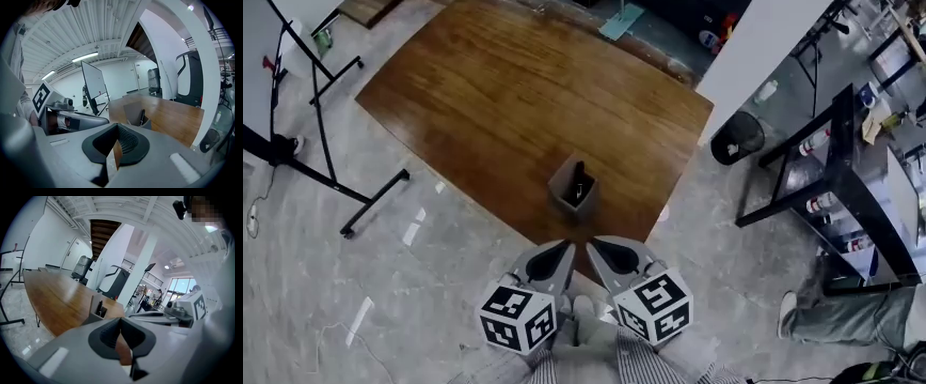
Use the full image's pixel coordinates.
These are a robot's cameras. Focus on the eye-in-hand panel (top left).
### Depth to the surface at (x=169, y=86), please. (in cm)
approximately 91.2 cm

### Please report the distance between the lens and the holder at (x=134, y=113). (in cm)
approximately 21.7 cm

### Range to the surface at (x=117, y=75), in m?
approximately 3.405 m

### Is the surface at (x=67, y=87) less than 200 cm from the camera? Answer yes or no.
no

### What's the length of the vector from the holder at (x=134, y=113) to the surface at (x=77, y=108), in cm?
approximately 328.1 cm

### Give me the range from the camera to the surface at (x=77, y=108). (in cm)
approximately 253.2 cm

